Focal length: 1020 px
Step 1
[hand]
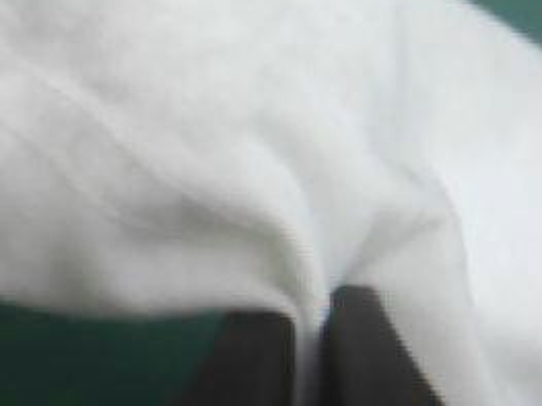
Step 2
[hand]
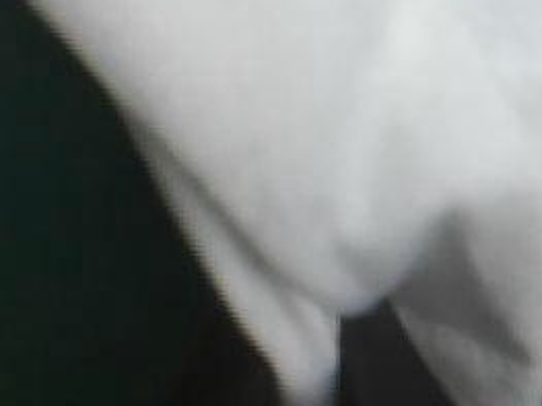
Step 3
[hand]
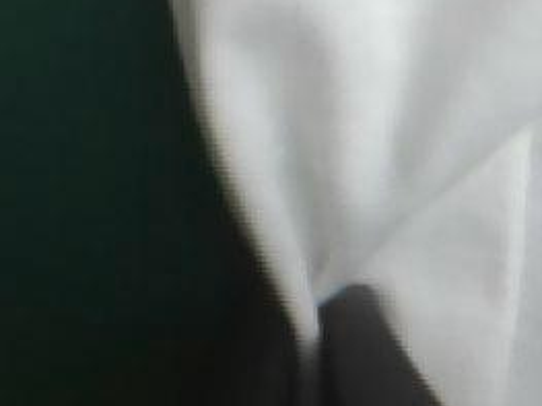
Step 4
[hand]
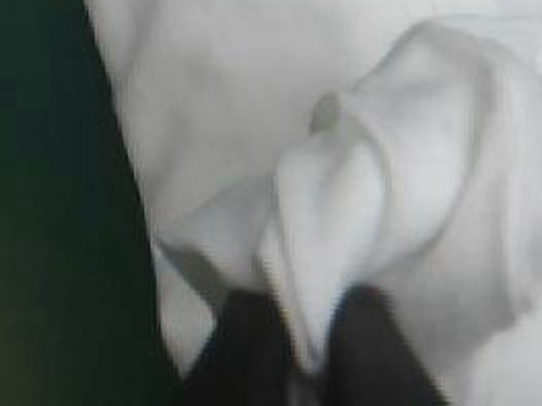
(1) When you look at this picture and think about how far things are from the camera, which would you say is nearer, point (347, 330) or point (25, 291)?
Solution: point (347, 330)
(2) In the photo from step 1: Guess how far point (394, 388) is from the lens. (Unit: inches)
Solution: 3.7
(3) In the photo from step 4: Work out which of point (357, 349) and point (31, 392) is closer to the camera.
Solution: point (357, 349)
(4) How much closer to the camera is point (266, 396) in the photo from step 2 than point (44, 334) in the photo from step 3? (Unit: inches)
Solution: 1.1
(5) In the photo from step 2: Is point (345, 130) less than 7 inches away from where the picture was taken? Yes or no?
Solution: Yes
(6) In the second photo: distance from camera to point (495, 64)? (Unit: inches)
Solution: 4.2
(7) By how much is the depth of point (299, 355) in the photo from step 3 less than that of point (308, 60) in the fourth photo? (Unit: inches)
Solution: 4.8
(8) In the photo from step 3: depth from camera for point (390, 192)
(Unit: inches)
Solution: 4.7
